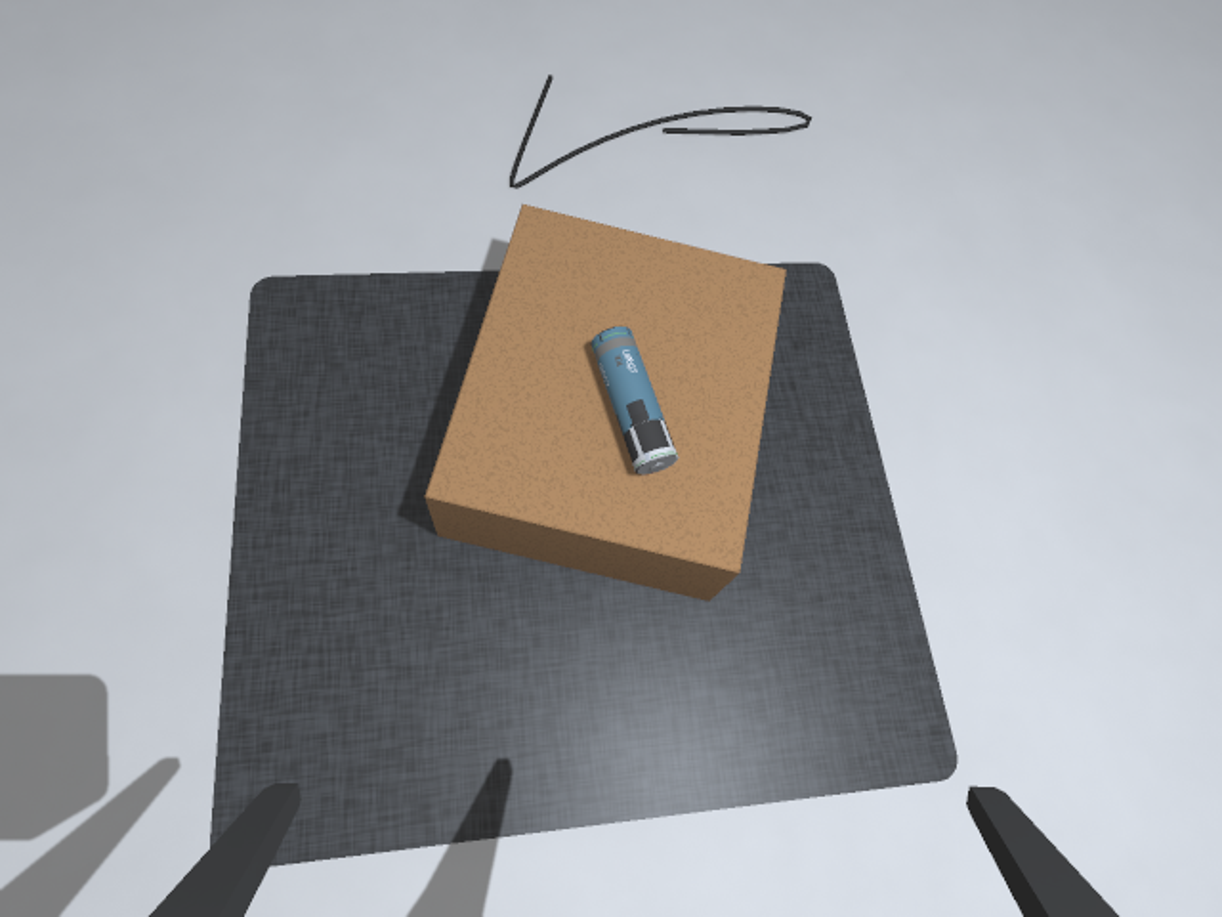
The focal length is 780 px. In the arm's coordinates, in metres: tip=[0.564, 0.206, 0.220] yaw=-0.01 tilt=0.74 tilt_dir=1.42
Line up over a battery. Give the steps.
Battery: pixel (634, 400)
Spot straight below the gripper: (555, 782)
Offset right in the image ≈ 0.027 m
Offset up in the image ≈ 0.163 m
Image right, in the arm's axes = (cos(yaw), sin(yaw)) = (cos(-0.01), sin(-0.01)) = (1.000, -0.010)
Image up, in the arm's axes = (-sin(yaw), cos(yaw)) = (0.010, 1.000)
Move = offset right × image right + offset up × image up = 0.027 × (1.000, -0.010) + 0.163 × (0.010, 1.000) = (0.029, 0.163) m
New position = tip + move = (0.564, 0.206) + (0.029, 0.163) = (0.593, 0.369) m
Distance to move = √(0.029² + 0.163²) = 0.166 m
Lined up before the move (within 0.02 m)? 0.166 ≥ 0.02, so no
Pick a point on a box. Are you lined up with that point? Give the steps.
Box: pixel (560, 423)
Spot straight below the gripper: (555, 782)
Offset right in the image ≈ -0.006 m
Offset up in the image ≈ 0.159 m
Image right, in the arm's axes = (cos(yaw), sin(yaw)) = (cos(-0.01), sin(-0.01)) = (1.000, -0.010)
Image up, in the arm's axes = (-sin(yaw), cos(yaw)) = (0.010, 1.000)
Move = offset right × image right + offset up × image up = -0.006 × (1.000, -0.010) + 0.159 × (0.010, 1.000) = (-0.004, 0.159) m
New position = tip + move = (0.564, 0.206) + (-0.004, 0.159) = (0.560, 0.365) m
Distance to move = √((-0.004)² + 0.159²) = 0.159 m
Lined up (within 0.02 m)? 0.159 ≥ 0.02, so no
